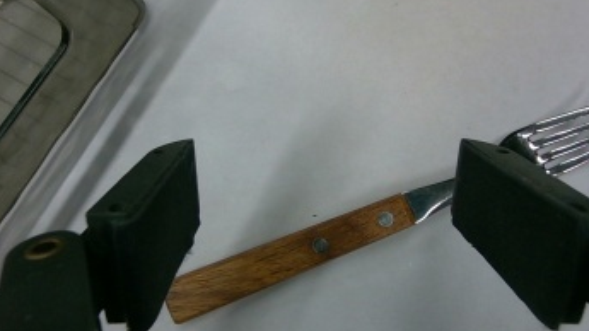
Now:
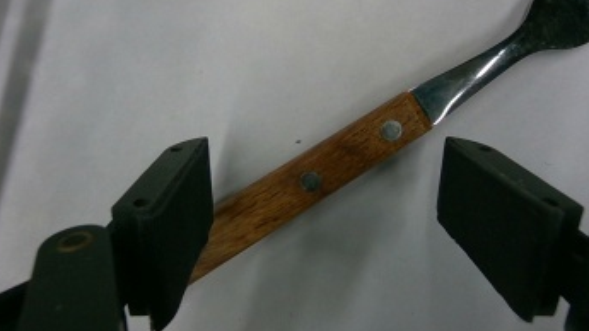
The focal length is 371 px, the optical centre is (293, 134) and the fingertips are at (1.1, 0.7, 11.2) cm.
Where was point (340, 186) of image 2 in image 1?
[342, 254]
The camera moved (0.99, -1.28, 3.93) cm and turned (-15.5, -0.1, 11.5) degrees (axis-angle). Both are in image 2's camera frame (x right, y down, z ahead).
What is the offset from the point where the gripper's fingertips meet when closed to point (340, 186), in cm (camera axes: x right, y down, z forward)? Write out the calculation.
Match in image 1: (342, 254)
Lens distortion: small
With the camera's turn undone = (342, 254) rotated by (15.5, 0.1, -11.5) degrees = (353, 139)
Disparity in y = 139 - 186 = -47 px
Pixels from centre = 139 - 134 = 5 px
Depth = (focal length · move down - pixels from centre · move ahead) / disparity = (371 · (-1.28) - 5 · 3.93) / (-47) = (-474.88 - 19.65) / (-47) = -494.53 / (-47) = 10.5 cm
Right of the camera = (x - centre x) · depth / focal length = (340 - 293) · 10.5 / 371 = 1.3 cm
Down from the camera = (y - centre y) · depth / focal length = (186 - 134) · 10.5 / 371 = 1.5 cm
Offset = (right, down, depth) - fingertips = (1.3, 1.5, 10.5) - (1.1, 0.7, 11.2) = (0.2, 0.8, -0.7) cm
Between the fingers? yes
